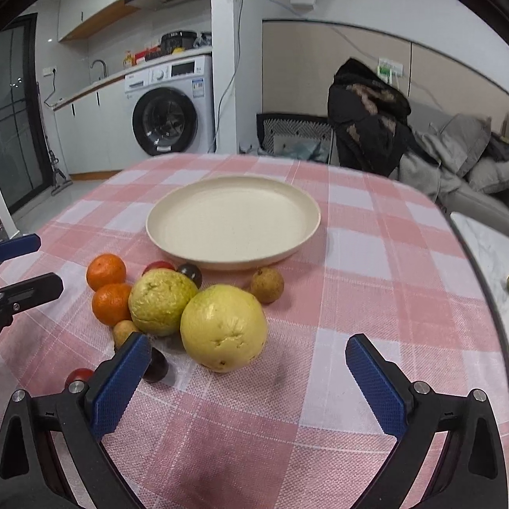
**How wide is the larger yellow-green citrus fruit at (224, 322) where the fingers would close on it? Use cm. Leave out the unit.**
4.9

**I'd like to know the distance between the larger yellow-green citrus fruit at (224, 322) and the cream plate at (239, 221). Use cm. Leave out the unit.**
18.2

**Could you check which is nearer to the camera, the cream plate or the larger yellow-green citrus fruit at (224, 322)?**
larger yellow-green citrus fruit

